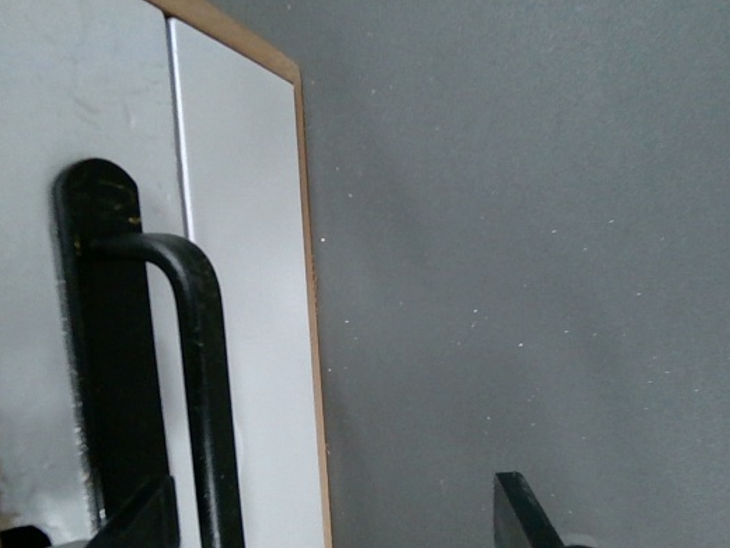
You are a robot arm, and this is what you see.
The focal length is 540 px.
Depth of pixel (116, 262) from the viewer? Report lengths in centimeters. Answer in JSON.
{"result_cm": 15}

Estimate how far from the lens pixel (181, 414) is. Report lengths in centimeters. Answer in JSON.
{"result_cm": 18}

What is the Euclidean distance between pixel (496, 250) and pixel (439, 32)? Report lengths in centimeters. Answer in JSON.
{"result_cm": 11}

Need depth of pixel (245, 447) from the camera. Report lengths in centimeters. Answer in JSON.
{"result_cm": 23}

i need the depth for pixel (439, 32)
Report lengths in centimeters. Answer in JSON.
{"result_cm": 28}

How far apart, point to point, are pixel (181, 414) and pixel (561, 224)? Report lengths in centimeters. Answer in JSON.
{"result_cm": 20}

